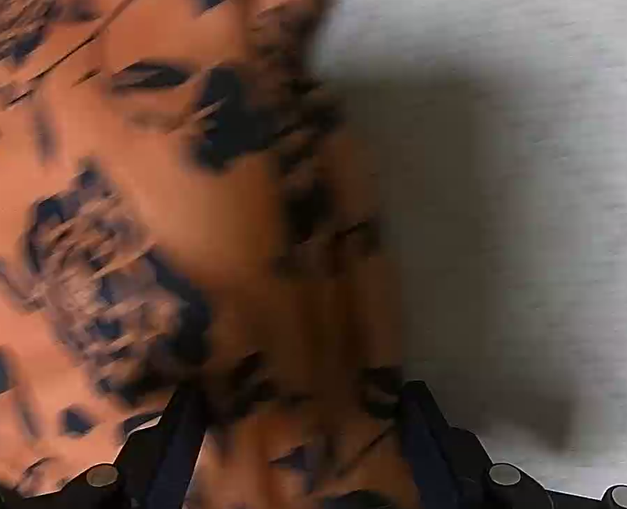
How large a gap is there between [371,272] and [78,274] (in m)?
0.094

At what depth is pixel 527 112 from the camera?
0.340 feet

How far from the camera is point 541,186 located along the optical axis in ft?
0.336

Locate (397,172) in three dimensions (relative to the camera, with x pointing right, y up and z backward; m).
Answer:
(0.024, 0.024, -0.122)

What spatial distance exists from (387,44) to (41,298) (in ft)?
0.492

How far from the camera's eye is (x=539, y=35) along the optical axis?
0.330 feet

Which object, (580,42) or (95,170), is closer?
(580,42)

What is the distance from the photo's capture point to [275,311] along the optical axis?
112mm

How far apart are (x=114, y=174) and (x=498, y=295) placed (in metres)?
0.114

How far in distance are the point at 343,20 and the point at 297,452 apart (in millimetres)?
136

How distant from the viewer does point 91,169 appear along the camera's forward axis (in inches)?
4.81

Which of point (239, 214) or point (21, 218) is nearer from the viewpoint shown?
point (239, 214)

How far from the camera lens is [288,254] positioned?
11.2cm

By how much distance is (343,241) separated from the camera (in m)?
0.119

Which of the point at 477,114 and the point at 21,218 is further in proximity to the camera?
the point at 21,218

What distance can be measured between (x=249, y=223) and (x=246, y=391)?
46 millimetres

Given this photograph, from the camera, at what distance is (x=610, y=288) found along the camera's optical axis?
0.093 metres

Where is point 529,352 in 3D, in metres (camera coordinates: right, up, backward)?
(0.058, -0.025, -0.103)

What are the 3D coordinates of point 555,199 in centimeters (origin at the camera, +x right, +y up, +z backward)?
(6.4, 1.5, -10.1)

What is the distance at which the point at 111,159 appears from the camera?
0.389 ft

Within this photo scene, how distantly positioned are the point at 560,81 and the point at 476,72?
0.025 metres
